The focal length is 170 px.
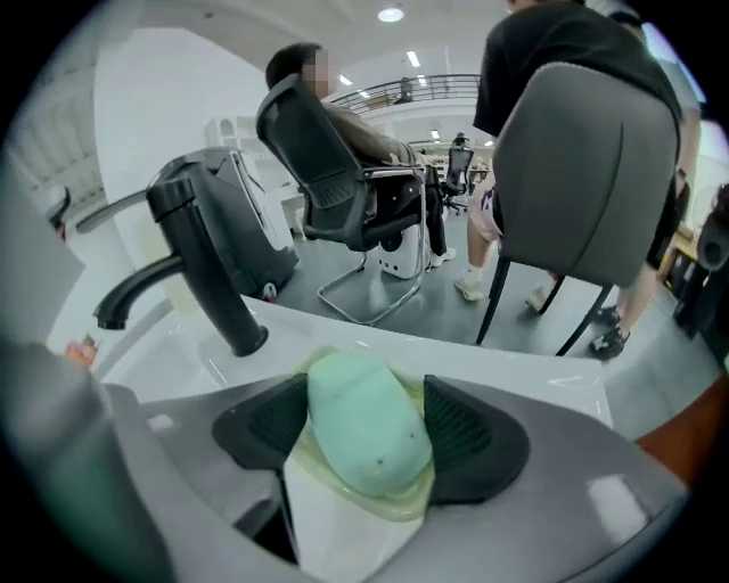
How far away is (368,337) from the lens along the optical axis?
155mm

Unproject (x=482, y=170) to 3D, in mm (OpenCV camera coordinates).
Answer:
(2612, -2687, 2875)

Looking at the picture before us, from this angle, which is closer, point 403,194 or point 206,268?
point 206,268

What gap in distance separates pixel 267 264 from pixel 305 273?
341 mm

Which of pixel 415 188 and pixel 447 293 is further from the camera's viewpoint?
pixel 447 293

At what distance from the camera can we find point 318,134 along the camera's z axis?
0.386m

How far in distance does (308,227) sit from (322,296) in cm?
44.2

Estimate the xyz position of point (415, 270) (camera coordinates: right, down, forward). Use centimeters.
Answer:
(30.7, -12.5, 101.0)

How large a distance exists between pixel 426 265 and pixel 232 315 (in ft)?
3.603

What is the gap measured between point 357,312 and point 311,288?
0.434 metres

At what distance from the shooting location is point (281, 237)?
1.234 metres

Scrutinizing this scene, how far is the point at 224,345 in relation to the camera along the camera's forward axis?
6.82 inches

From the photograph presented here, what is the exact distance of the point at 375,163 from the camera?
0.484 m

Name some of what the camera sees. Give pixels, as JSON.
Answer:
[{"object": "soap dish", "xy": [378, 507]}]

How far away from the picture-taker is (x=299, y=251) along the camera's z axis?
177.1cm

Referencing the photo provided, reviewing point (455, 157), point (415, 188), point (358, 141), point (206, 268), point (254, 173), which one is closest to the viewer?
point (206, 268)

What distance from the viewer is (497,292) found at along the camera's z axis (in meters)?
0.464

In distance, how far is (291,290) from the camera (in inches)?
45.94
